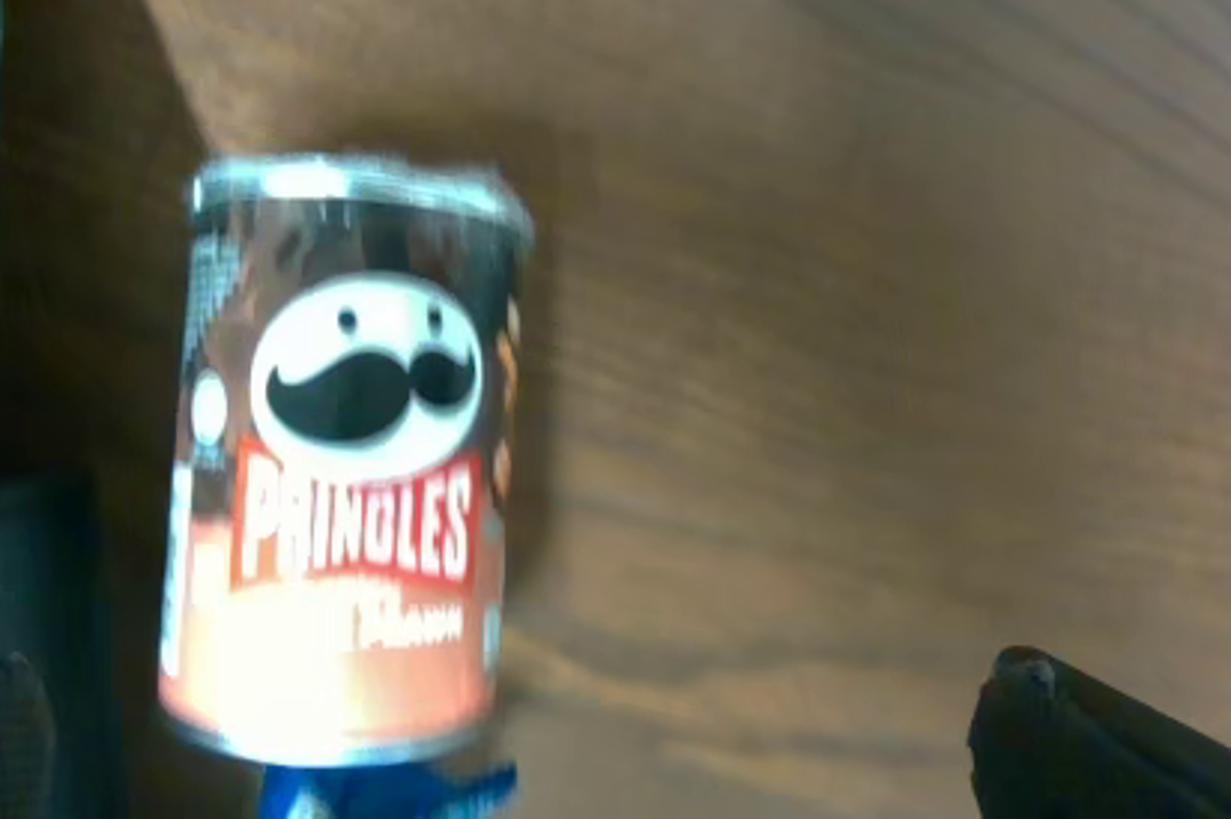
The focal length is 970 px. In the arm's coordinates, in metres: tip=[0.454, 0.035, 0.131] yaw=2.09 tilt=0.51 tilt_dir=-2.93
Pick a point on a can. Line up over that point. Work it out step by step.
Can: pixel (345, 449)
Going straight down, the gripper lands at: (424, 596)
Gap right in the image ≈ -0.014 m
Gap up in the image ≈ 0.025 m
Image right, in the arm's axes = (cos(yaw), sin(yaw)) = (cos(2.09), sin(2.09)) = (-0.496, 0.868)
Image up, in the arm's axes = (-sin(yaw), cos(yaw)) = (-0.868, -0.496)
Move = gap right × image right + gap up × image up = -0.014 × (-0.496, 0.868) + 0.025 × (-0.868, -0.496) = (-0.015, -0.025) m
Target = tip + move = (0.454, 0.035) + (-0.015, -0.025) = (0.439, 0.010) m
Distance to move = √((-0.015)² + (-0.025)²) = 0.029 m
Lined up to begin with (within 0.02 m)? 0.029 ≥ 0.02, so no
